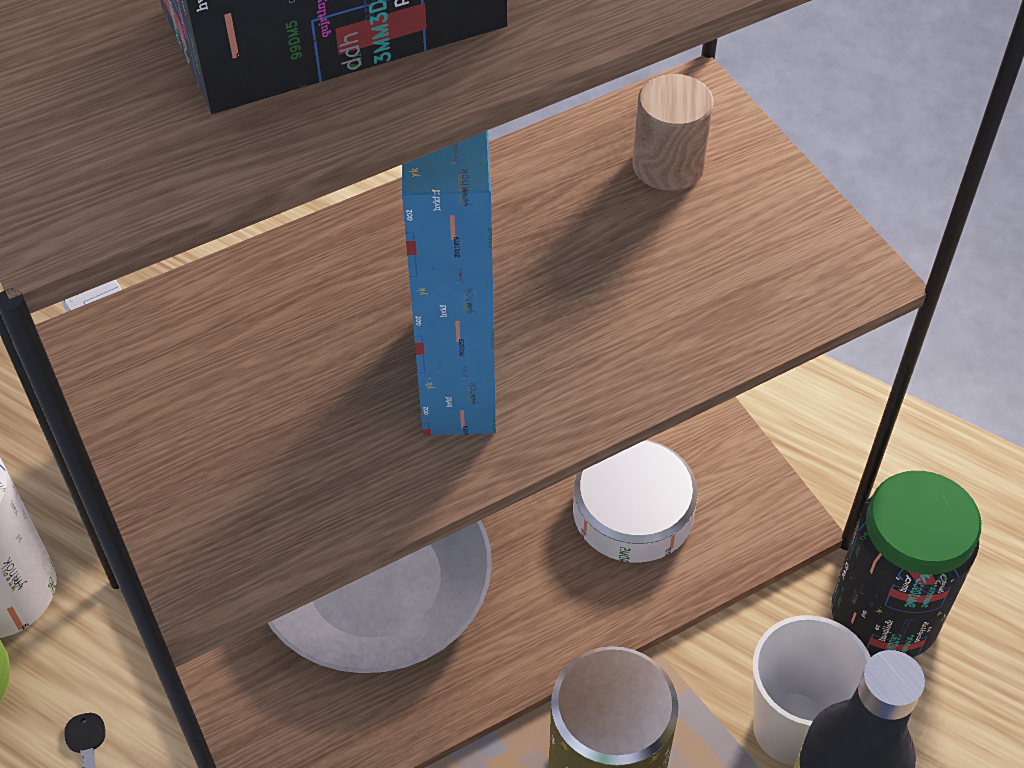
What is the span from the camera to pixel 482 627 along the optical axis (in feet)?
3.373

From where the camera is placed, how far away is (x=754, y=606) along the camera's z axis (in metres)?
1.048

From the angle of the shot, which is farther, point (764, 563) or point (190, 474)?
point (764, 563)

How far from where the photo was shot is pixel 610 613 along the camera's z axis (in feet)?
3.392

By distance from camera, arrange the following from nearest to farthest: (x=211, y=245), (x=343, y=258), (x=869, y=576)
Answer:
1. (x=343, y=258)
2. (x=869, y=576)
3. (x=211, y=245)

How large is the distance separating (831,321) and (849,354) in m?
1.377

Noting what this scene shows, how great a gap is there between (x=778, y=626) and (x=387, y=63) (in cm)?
50.7

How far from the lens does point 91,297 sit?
3.289ft

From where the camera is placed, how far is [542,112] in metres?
2.471

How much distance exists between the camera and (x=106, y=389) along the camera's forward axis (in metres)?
0.813

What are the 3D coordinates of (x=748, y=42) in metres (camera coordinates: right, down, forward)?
(0.396, -0.572, 2.568)

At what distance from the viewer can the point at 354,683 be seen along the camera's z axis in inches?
39.54

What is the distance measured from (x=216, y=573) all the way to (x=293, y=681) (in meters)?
0.278

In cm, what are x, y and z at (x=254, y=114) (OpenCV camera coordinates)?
(-9.3, -9.7, 55.2)

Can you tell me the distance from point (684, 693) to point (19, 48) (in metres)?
0.623

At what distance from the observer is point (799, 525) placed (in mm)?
1074

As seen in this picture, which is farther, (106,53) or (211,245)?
(211,245)
